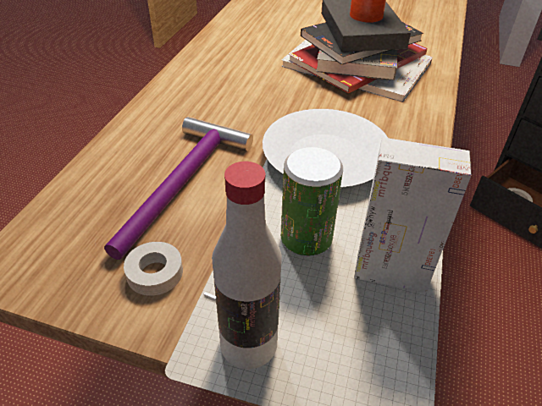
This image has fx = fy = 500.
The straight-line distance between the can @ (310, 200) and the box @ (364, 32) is 0.43m.
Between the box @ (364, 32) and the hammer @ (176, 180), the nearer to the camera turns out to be the hammer.
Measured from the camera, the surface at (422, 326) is 0.54m away.
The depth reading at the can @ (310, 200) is 0.55m.
